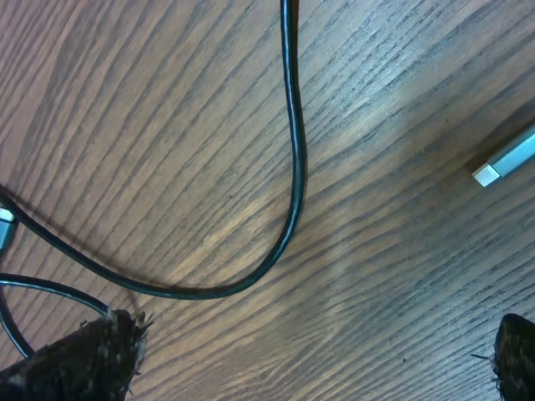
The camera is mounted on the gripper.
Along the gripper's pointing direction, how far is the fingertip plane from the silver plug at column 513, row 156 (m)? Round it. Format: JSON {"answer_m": 0.05}
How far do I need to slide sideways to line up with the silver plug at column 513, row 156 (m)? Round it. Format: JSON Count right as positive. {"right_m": 0.07}
